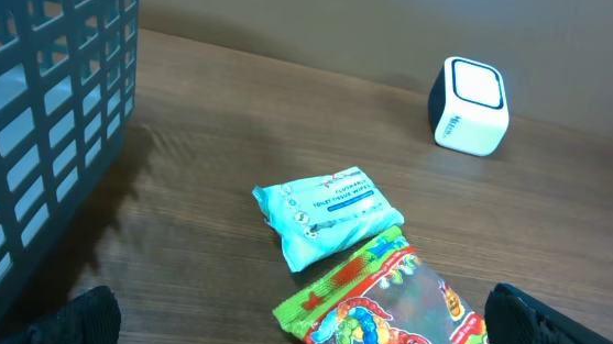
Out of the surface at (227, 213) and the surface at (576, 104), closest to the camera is the surface at (227, 213).
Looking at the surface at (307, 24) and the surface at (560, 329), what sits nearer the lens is the surface at (560, 329).
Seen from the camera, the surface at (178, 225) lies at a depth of 290 mm.
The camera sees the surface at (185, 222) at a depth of 294 mm.
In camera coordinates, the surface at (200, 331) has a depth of 229 mm.
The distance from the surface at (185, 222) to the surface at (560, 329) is 270 mm.
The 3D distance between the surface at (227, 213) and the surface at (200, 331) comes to 106 mm.
